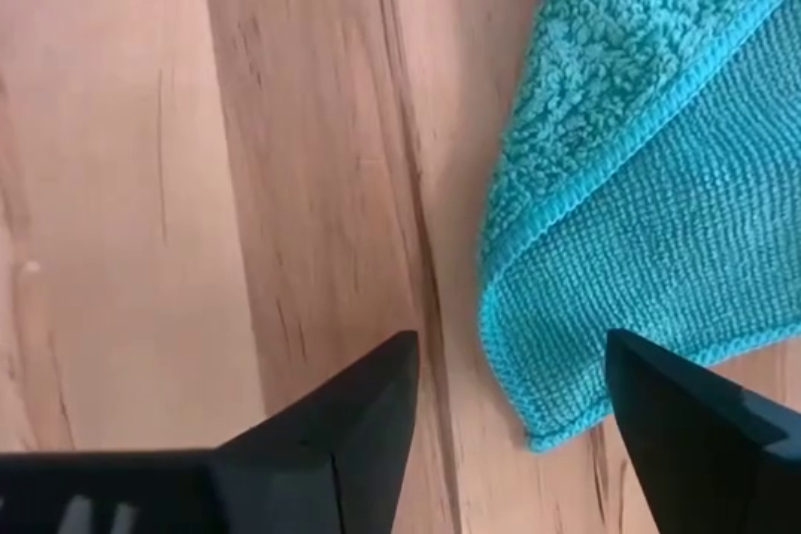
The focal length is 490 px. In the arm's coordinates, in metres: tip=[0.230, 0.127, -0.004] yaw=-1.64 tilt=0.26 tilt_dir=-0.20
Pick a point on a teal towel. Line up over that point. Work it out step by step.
Teal towel: at (713, 220)
Where the gripper would land: (510, 344)
Error right in the picture ≈ 0.049 m
Error up in the picture ≈ 0.029 m
Picture right, in the arm's axes = (cos(yaw), sin(yaw)) = (cos(-1.64), sin(-1.64)) = (-0.069, -0.998)
Picture up, in the arm's axes = (-sin(yaw), cos(yaw)) = (0.998, -0.069)
Move = error right × picture right + error up × picture up = 0.049 × (-0.069, -0.998) + 0.029 × (0.998, -0.069) = (0.026, -0.051) m
New position = tip + move = (0.230, 0.127) + (0.026, -0.051) = (0.256, 0.076) m
Distance to move = √(0.026² + (-0.051)²) = 0.057 m
Lined up before the move (within 0.02 m)? 0.057 ≥ 0.02, so no
